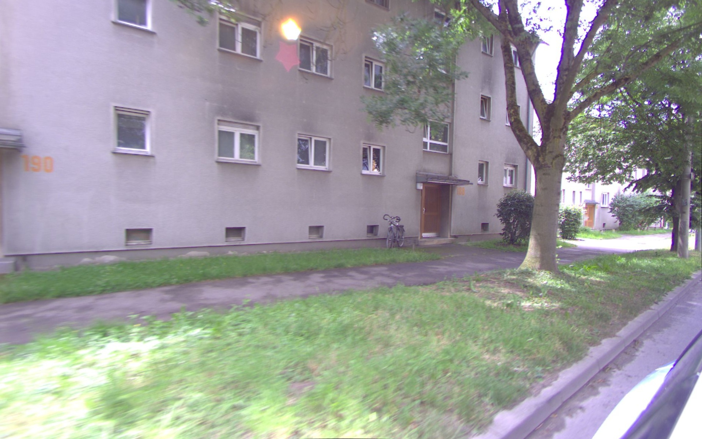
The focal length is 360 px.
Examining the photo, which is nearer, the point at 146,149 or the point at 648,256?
the point at 146,149

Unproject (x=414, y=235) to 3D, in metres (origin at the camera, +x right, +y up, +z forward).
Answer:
(2.58, -0.72, 13.63)

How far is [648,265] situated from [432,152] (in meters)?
7.47

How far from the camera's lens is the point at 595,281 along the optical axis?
6751 mm

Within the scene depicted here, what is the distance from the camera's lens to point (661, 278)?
7.55 m

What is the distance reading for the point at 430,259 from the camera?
10088 millimetres

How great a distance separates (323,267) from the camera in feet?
26.7

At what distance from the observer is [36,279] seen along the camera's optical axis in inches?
234

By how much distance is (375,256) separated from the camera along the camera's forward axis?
9614mm

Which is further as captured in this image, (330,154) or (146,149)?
(330,154)

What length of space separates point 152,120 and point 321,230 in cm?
544

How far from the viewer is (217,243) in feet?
31.1

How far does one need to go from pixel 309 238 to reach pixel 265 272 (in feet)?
12.1

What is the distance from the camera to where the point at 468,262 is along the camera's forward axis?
9909 mm

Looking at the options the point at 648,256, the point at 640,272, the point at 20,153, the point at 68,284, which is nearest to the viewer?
the point at 68,284

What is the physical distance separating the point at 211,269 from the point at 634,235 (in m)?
29.4

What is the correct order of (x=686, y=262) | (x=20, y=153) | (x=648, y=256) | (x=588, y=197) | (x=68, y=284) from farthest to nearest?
(x=588, y=197)
(x=648, y=256)
(x=686, y=262)
(x=20, y=153)
(x=68, y=284)

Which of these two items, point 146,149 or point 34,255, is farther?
point 146,149

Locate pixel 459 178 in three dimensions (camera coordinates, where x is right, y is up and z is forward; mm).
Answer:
(4377, 1376, 14050)

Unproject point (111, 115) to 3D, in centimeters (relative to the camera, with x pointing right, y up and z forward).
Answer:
(-614, 252, 949)

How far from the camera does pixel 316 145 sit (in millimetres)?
11324

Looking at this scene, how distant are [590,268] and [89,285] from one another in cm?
1004

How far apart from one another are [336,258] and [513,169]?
12403 millimetres
